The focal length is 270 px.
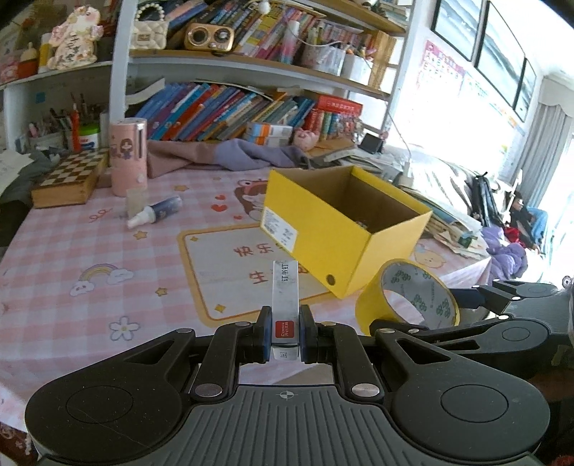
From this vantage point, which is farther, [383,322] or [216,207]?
[216,207]

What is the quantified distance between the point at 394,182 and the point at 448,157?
1.37 meters

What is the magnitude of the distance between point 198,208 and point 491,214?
2.11 metres

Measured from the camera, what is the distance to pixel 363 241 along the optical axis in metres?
0.34

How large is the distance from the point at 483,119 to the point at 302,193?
2.25m

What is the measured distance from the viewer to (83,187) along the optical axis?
0.43 meters

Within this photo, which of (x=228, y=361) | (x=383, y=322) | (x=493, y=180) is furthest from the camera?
(x=493, y=180)

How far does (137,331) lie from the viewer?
27.4 centimetres

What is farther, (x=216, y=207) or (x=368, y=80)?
(x=368, y=80)

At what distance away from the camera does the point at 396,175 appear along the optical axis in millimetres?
754

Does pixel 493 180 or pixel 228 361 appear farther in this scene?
pixel 493 180

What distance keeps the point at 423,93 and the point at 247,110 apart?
3.826 ft

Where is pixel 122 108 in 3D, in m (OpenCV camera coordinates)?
(-0.444, -0.372, 0.545)

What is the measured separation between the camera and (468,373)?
57 millimetres

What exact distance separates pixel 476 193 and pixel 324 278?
1847 mm

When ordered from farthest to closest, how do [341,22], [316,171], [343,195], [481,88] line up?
1. [481,88]
2. [341,22]
3. [343,195]
4. [316,171]

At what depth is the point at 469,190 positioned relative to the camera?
1.61 m

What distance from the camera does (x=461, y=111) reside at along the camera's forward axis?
147.3cm

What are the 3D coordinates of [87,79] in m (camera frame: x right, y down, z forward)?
(-0.716, -0.600, 0.607)

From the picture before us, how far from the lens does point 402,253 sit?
0.48 m

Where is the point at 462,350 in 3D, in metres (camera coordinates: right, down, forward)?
(0.090, 0.053, 0.109)

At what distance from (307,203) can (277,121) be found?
1.953 feet

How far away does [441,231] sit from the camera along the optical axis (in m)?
0.66
